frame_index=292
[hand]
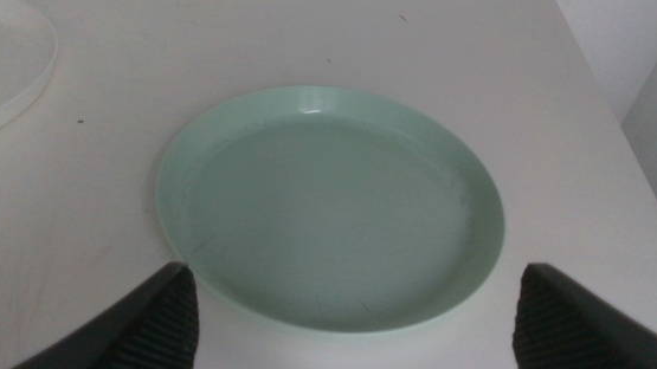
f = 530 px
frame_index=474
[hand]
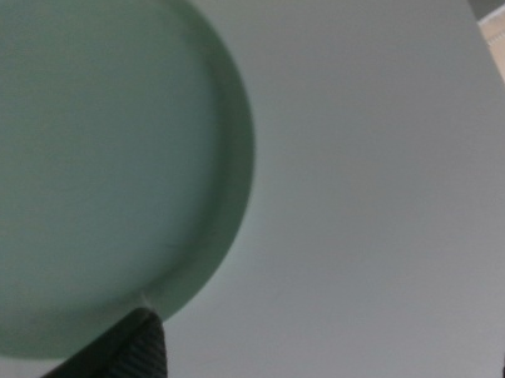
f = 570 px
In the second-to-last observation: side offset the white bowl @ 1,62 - 23 centimeters to the left
